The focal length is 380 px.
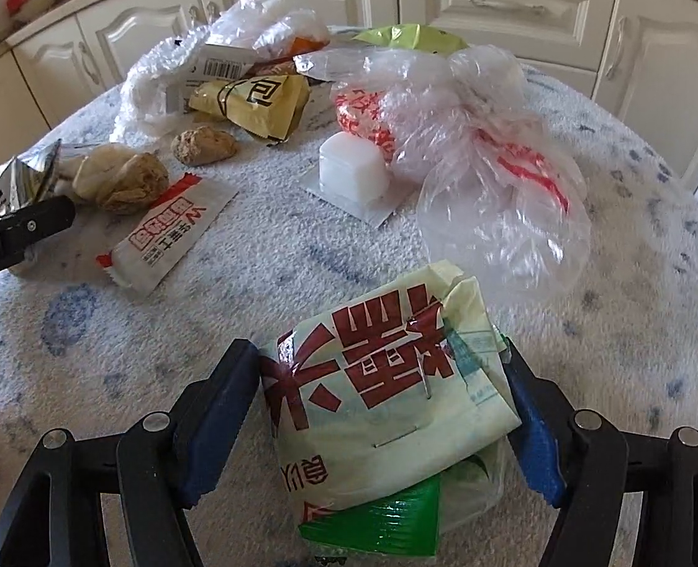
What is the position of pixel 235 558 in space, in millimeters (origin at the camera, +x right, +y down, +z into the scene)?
(-35, 84, 91)

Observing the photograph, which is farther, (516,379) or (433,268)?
(433,268)

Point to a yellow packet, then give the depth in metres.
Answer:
(252, 100), 0.188 metres

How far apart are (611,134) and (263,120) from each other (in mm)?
202

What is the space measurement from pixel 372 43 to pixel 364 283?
17.2 centimetres

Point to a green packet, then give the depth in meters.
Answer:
(377, 522), 0.081 meters

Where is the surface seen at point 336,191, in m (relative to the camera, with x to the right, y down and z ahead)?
(-0.005, -0.040, 0.163)

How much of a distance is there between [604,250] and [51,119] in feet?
4.707

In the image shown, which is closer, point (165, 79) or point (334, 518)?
point (334, 518)

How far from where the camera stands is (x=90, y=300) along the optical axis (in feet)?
0.493

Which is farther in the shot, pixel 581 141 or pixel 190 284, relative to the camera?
pixel 581 141

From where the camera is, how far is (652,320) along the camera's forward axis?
0.371 feet

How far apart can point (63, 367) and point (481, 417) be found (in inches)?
6.46

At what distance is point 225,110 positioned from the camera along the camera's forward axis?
0.643ft

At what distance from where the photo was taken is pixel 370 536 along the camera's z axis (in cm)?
7.9

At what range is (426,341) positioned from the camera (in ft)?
0.330

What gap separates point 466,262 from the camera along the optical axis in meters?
0.137

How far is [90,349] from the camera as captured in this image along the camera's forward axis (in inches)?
5.33

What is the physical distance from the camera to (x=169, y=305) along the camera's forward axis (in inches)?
5.69
